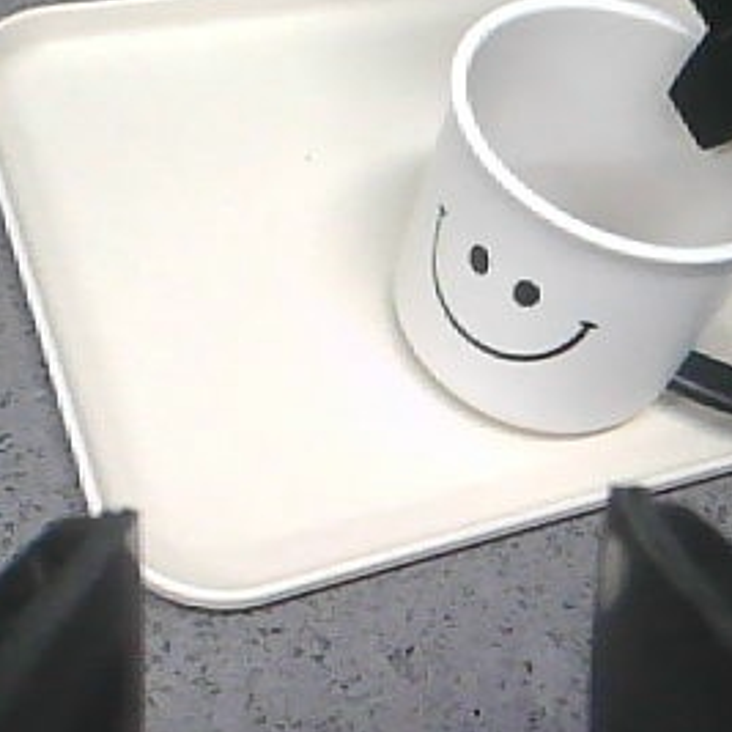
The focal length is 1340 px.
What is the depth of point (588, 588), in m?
0.346
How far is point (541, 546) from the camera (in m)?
0.352
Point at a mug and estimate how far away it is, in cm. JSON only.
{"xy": [574, 245], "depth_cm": 31.2}
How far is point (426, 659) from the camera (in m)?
0.326
